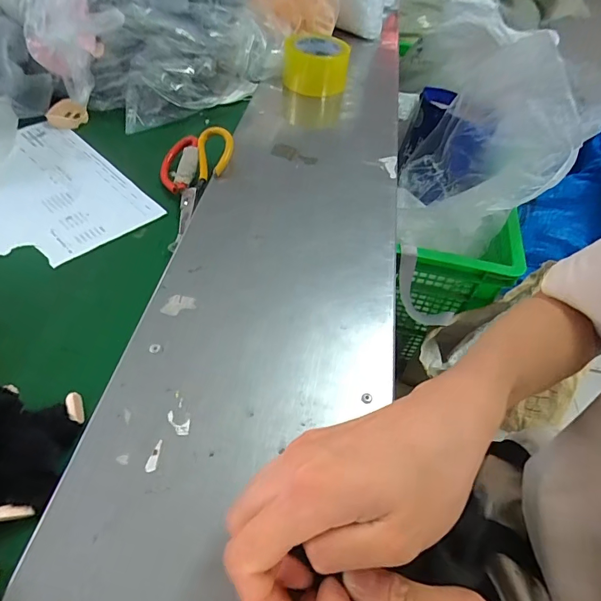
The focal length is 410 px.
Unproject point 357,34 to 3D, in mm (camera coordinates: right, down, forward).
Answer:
(118, -551, 849)

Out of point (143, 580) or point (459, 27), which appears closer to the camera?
point (143, 580)

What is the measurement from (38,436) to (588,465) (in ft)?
1.388

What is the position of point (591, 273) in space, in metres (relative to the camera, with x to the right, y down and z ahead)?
(0.223, -0.021, 0.315)

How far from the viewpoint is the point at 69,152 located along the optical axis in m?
0.576

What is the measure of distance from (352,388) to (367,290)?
11.4cm

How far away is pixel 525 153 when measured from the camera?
0.772 m

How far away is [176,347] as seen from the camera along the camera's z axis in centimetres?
36.7

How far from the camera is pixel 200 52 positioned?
24.53 inches

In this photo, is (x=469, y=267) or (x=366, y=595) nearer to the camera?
(x=366, y=595)

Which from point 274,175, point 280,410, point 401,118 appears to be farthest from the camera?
point 401,118

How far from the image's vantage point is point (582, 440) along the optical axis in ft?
1.046

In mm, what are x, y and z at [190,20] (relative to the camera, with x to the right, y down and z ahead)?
(-166, -422, 619)

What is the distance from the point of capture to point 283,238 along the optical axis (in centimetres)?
46.3

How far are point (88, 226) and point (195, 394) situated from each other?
0.278 m

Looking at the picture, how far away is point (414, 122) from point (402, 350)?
0.569 m

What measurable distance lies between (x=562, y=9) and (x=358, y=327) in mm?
2435

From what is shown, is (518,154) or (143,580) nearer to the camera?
(143,580)

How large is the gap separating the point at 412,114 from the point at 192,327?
953 mm

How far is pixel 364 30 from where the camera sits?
0.856 meters

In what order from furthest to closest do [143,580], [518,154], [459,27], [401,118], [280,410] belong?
[401,118], [459,27], [518,154], [280,410], [143,580]

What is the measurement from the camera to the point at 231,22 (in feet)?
2.063

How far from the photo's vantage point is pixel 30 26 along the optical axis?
1.772 feet
